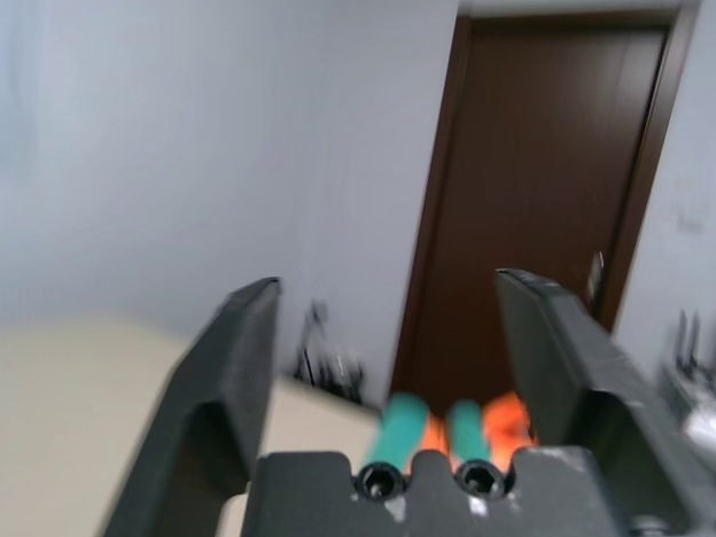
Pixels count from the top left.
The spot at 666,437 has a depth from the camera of 7.3 centimeters.
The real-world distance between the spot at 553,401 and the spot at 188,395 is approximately 7.4 centimeters.
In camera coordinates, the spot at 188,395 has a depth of 8.5 centimeters.
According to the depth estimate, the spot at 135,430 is 64.5 centimeters from the camera.
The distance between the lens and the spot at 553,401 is 9.6 centimeters.
